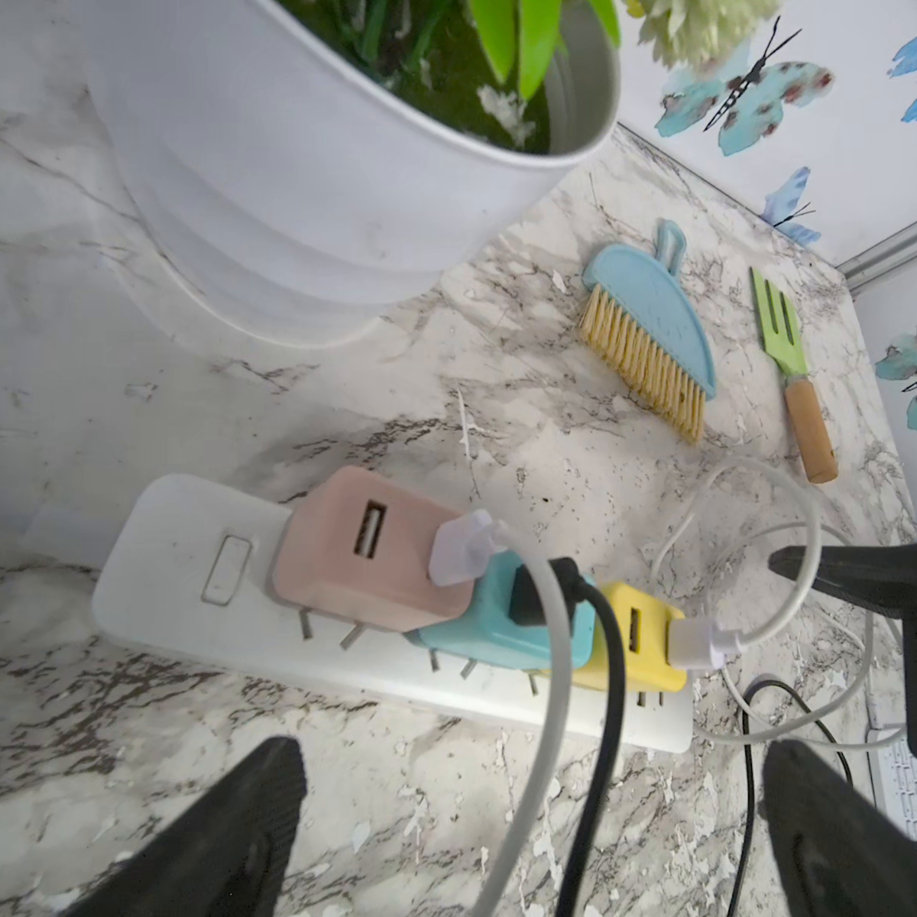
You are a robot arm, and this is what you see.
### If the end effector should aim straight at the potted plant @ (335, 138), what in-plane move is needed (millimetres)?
The move is 36 mm left and 96 mm up.

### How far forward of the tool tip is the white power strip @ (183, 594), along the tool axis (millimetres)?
It's 40 mm.

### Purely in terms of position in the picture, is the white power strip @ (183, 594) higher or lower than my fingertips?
The white power strip @ (183, 594) is higher in the picture.

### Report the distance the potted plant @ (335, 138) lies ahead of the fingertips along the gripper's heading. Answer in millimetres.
Roughly 49 mm ahead of the tips.

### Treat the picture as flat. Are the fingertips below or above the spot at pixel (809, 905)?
In the picture, the fingertips are above the spot at pixel (809, 905).

